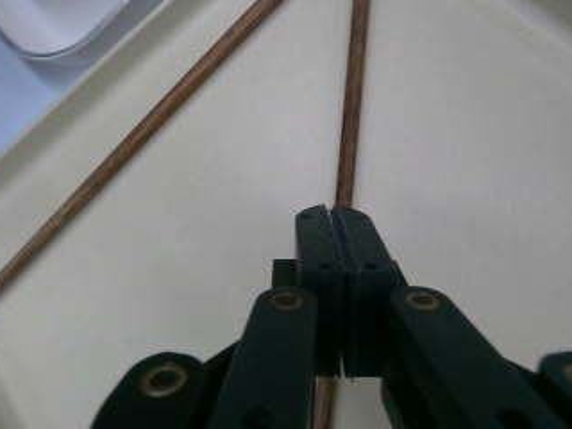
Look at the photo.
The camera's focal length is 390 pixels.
**What's the range from the camera to pixel (27, 158)? (Unit: millimeters) Answer in JSON.**
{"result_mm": 175}

**the depth at the diagonal chopstick at (349, 134)? (Unit: millimeters) Answer in JSON.**
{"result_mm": 149}

